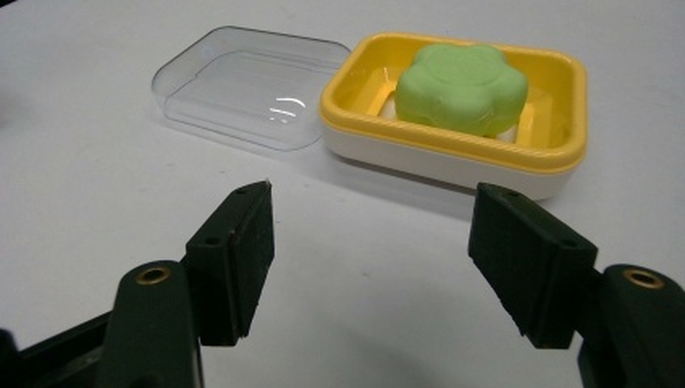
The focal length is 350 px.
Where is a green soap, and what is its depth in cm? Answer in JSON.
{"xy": [462, 91], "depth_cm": 16.4}
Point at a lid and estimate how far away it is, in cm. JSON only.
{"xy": [238, 86], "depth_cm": 26.5}
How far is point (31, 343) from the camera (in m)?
0.151
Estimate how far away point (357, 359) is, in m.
0.136
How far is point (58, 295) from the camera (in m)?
0.165
